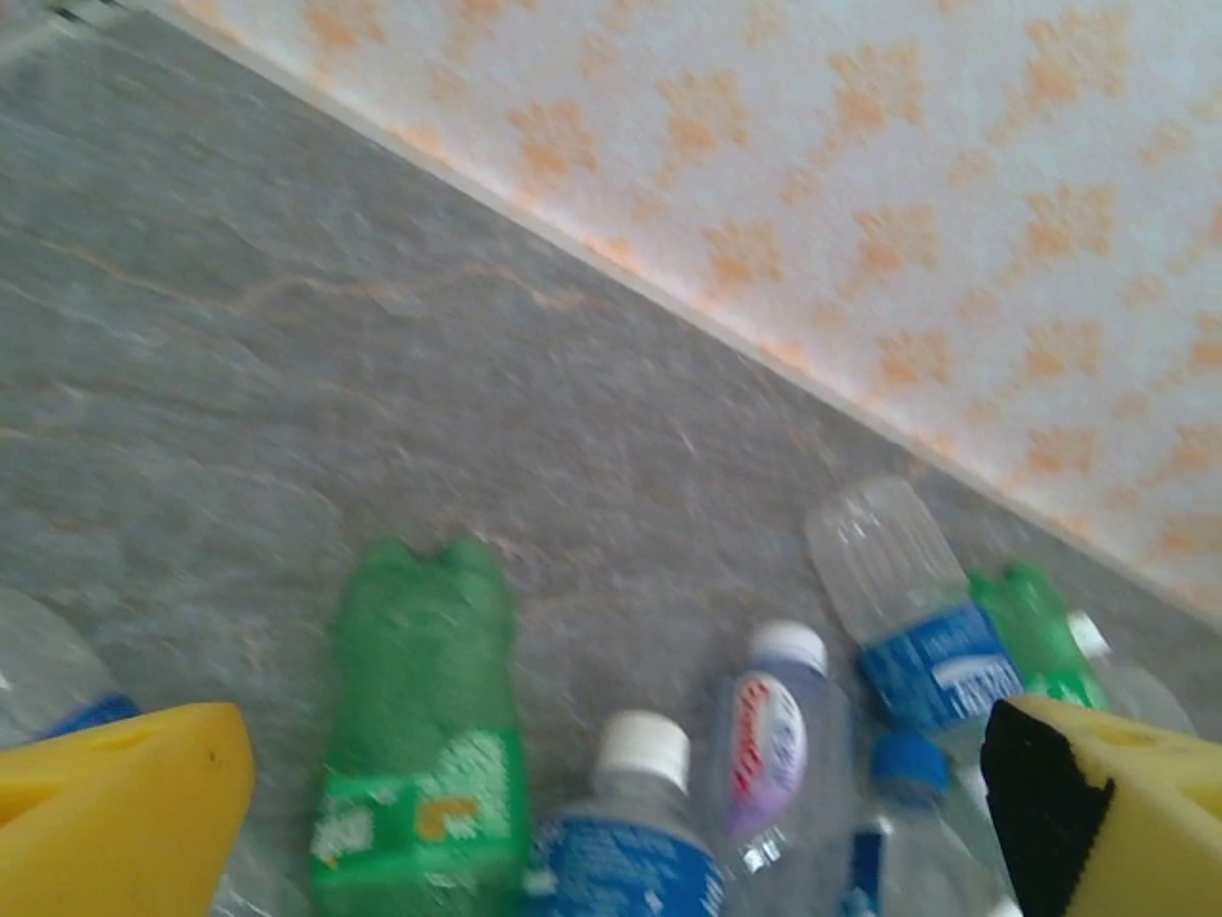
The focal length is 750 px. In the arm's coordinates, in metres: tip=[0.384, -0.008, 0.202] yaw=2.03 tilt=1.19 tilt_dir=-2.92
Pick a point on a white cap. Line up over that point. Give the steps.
White cap: pixel (642, 740)
Spot straight below the gripper: (339, 899)
Offset right in the image ~ 0.091 m
Offset up in the image ~ 0.054 m
Image right, in the arm's axes = (cos(yaw), sin(yaw)) = (cos(2.03), sin(2.03)) = (-0.443, 0.896)
Image up, in the arm's axes = (-sin(yaw), cos(yaw)) = (-0.896, -0.443)
Move = offset right * image right + offset up * image up = 0.091 * (-0.443, 0.896) + 0.054 * (-0.896, -0.443) = (-0.089, 0.058) m
Target = tip + move = (0.384, -0.008) + (-0.089, 0.058) = (0.295, 0.050) m
Length of the move = sqrt((-0.089)**2 + 0.058**2) = 0.106 m
Lined up before the move (within 0.02 m)? 0.106 >= 0.02, so no
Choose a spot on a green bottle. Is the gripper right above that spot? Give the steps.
Green bottle: pixel (422, 831)
Spot straight below the gripper: (339, 899)
Offset right in the image ~ 0.014 m
Offset up in the image ~ 0.014 m
Image right, in the arm's axes = (cos(yaw), sin(yaw)) = (cos(2.03), sin(2.03)) = (-0.443, 0.896)
Image up, in the arm's axes = (-sin(yaw), cos(yaw)) = (-0.896, -0.443)
Move = offset right * image right + offset up * image up = 0.014 * (-0.443, 0.896) + 0.014 * (-0.896, -0.443) = (-0.019, 0.006) m
Target = tip + move = (0.384, -0.008) + (-0.019, 0.006) = (0.365, -0.002) m
Length of the move = sqrt((-0.019)**2 + 0.006**2) = 0.01992 m
Lined up (within 0.02 m)? 0.01992 < 0.02, so yes
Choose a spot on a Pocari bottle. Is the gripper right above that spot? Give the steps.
Pocari bottle: pixel (621, 854)
Spot straight below the gripper: (339, 899)
Offset right in the image ~ 0.074 m
Offset up in the image ~ 0.014 m
Image right, in the arm's axes = (cos(yaw), sin(yaw)) = (cos(2.03), sin(2.03)) = (-0.443, 0.896)
Image up, in the arm's axes = (-sin(yaw), cos(yaw)) = (-0.896, -0.443)
Move = offset right * image right + offset up * image up = 0.074 * (-0.443, 0.896) + 0.014 * (-0.896, -0.443) = (-0.045, 0.060) m
Target = tip + move = (0.384, -0.008) + (-0.045, 0.060) = (0.339, 0.052) m
Length of the move = sqrt((-0.045)**2 + 0.060**2) = 0.075 m
Lined up (within 0.02 m)? 0.075 >= 0.02, so no
